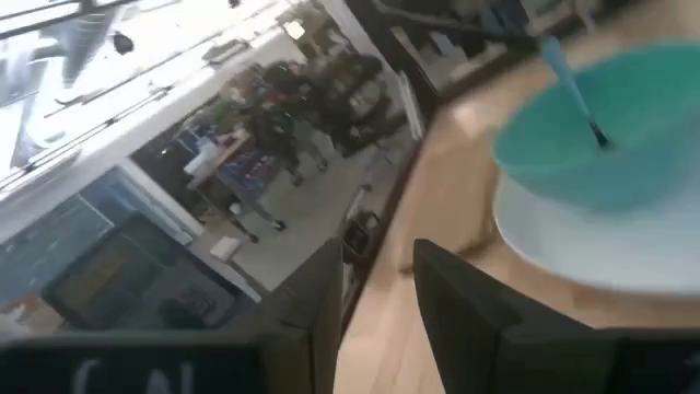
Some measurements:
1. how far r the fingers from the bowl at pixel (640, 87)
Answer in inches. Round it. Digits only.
13
